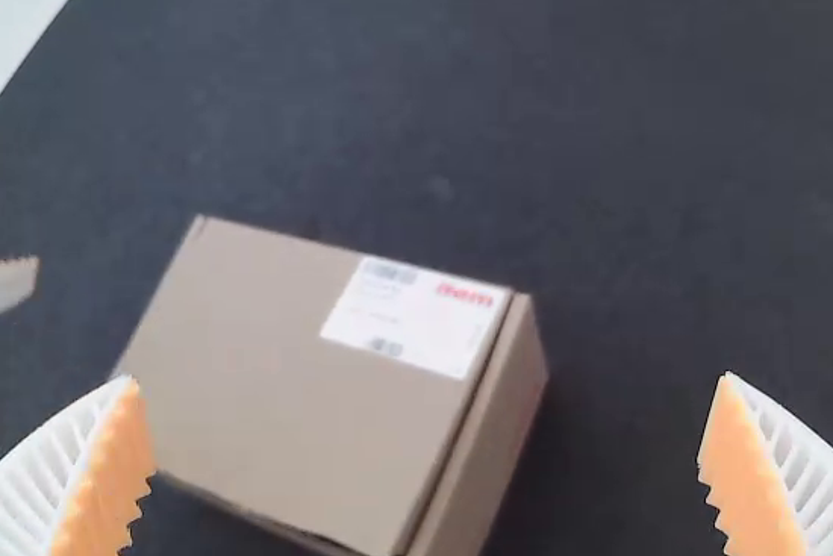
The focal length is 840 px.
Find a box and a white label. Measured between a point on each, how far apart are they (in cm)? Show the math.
Box: at (302, 406), depth: about 34.0 cm
White label: at (414, 315), depth: about 35.2 cm
Offset across the image: about 6.0 cm
Depth offset = 35.2 - 34.0 = 1.2 cm
Straight-line distance = sqrt(offset across the image^2 + depth offset^2) = sqrt(6.0^2 + 1.2^2) = 6.1 cm
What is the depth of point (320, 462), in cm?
32.4
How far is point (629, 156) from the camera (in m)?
0.480
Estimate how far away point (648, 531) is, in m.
0.367
